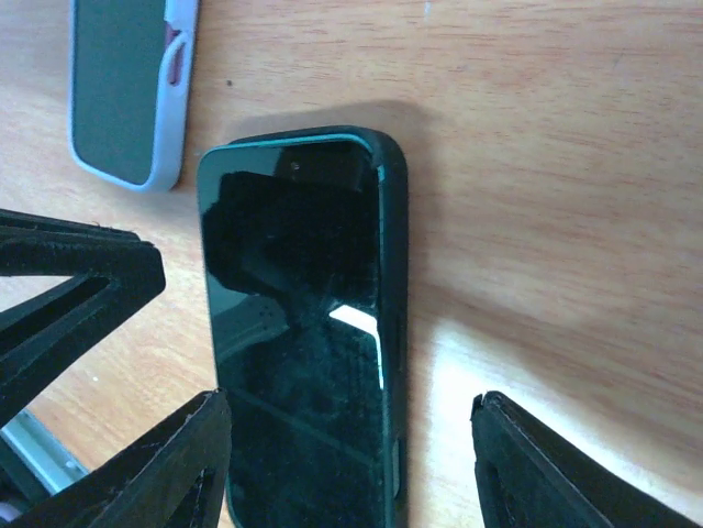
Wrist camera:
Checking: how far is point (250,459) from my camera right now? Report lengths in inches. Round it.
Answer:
It's about 6 in away.
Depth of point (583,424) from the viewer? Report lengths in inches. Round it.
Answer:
That's 4 in.
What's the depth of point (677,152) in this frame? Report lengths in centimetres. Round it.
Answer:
It's 9 cm away.
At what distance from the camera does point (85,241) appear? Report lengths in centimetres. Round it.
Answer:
Roughly 12 cm from the viewpoint.
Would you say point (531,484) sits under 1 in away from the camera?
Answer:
no
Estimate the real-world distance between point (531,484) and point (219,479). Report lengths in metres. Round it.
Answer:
Somewhere around 0.06 m.
